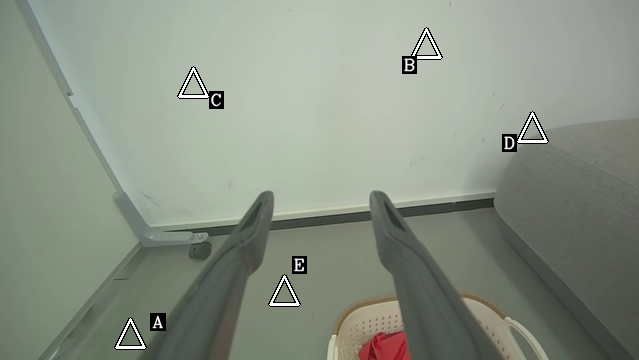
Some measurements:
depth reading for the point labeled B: 559mm
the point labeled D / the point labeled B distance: 417mm
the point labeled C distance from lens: 578mm
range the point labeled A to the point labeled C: 634mm
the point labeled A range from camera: 558mm
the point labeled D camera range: 676mm
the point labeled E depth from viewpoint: 629mm
